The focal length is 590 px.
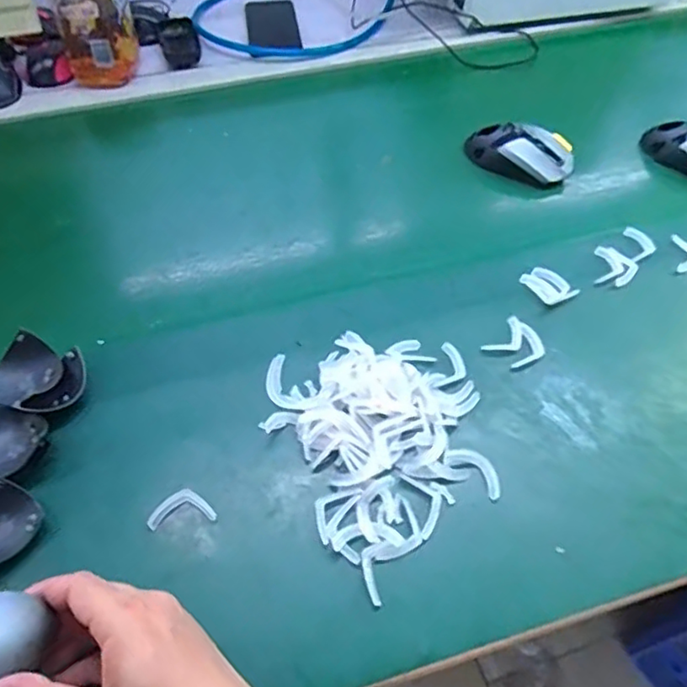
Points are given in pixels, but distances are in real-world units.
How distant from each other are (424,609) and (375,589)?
0.03 meters

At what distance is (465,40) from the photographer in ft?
2.71

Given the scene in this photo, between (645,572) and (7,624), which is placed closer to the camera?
(7,624)

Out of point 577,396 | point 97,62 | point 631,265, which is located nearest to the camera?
point 577,396

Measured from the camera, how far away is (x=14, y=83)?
0.73 metres

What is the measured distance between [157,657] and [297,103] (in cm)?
65.0

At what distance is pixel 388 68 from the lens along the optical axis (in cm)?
79.3

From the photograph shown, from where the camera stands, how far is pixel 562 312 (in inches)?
21.50

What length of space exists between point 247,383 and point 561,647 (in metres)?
0.83

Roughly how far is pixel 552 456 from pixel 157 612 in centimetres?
30.0

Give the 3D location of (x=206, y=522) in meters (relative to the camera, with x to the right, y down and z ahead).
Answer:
(-0.097, 0.126, 0.421)

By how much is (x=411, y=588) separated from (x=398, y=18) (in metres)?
0.76

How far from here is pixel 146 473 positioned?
44.1 cm

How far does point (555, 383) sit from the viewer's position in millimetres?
500

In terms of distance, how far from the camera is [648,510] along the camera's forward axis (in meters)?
0.44

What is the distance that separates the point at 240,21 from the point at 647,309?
0.71m

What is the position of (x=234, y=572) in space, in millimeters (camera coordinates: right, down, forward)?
(-75, 156, 409)

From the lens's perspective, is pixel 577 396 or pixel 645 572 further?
pixel 577 396

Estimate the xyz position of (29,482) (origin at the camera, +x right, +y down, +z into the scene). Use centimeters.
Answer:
(-23.0, 10.2, 42.3)

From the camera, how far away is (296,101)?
29.58 inches

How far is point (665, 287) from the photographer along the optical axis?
564 millimetres

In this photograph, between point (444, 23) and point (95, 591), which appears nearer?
point (95, 591)

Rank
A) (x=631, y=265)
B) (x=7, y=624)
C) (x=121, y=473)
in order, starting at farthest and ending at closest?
(x=631, y=265) > (x=121, y=473) > (x=7, y=624)
